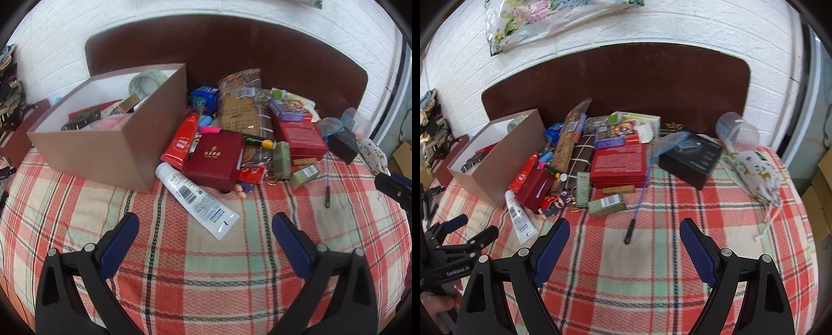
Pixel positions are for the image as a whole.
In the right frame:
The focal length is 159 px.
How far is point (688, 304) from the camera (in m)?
0.15
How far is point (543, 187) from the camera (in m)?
0.28
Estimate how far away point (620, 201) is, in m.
0.26
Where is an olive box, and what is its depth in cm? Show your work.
Position in the image: (607, 204)
Endpoints: (588, 211), (624, 201)
Span in the image = sqrt((624 - 588)^2 + (211 - 201)^2) = 37 px
True span: about 6.1 cm
Distance = focal length * true span / span in the image = 159 * 6.1 / 37 = 26.2 cm
